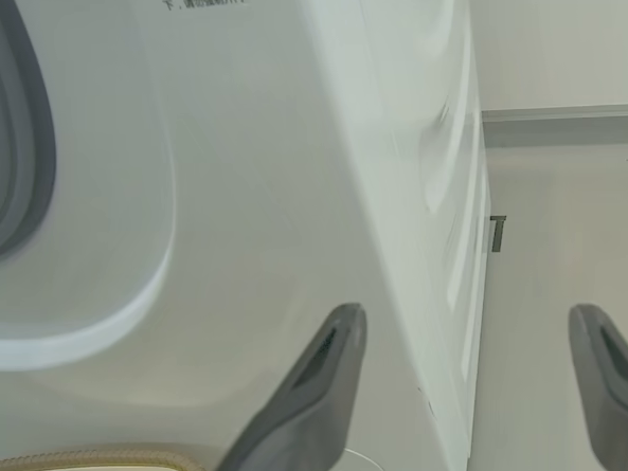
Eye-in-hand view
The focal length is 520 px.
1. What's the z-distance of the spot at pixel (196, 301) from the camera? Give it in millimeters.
about 302 millimeters
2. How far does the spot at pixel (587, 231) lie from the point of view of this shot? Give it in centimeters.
about 64.9 centimeters
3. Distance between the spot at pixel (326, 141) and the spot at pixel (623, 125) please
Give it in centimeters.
about 79.9 centimeters
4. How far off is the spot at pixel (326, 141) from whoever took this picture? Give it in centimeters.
about 21.8 centimeters
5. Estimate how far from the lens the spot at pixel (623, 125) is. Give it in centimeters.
about 81.8 centimeters
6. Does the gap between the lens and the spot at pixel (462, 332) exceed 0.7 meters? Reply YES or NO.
NO
